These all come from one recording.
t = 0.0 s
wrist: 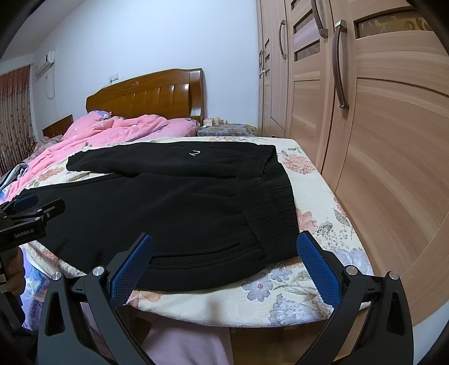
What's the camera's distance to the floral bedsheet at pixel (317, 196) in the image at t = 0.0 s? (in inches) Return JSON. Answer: {"answer_in": 12.1}
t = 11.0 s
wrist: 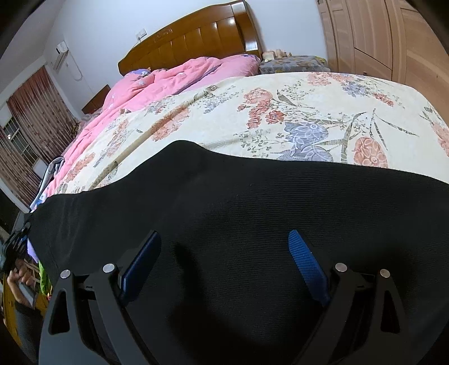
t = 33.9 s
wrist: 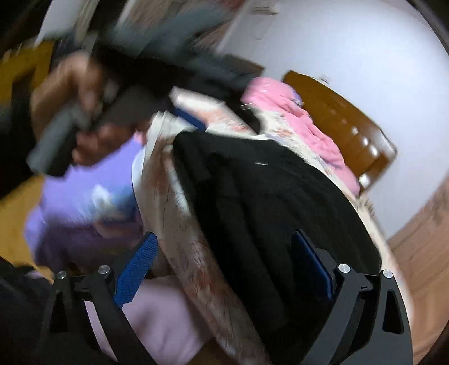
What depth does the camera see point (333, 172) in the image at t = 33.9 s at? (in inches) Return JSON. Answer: {"answer_in": 20.3}
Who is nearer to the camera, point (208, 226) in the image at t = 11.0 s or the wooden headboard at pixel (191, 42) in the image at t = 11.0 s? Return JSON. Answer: {"answer": "point (208, 226) in the image at t = 11.0 s"}
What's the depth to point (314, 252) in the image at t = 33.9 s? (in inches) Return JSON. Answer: {"answer_in": 3.1}
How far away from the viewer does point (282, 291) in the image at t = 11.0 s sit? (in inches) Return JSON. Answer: {"answer_in": 3.6}
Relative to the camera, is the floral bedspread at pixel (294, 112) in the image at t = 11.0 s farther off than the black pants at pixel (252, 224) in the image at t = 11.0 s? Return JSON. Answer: {"answer": true}
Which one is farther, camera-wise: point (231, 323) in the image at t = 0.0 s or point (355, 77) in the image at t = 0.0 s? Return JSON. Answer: {"answer": "point (355, 77) in the image at t = 0.0 s"}
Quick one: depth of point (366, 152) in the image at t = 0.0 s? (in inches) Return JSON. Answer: {"answer_in": 8.3}
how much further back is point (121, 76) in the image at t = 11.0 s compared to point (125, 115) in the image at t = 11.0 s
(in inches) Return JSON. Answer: {"answer_in": 47.3}
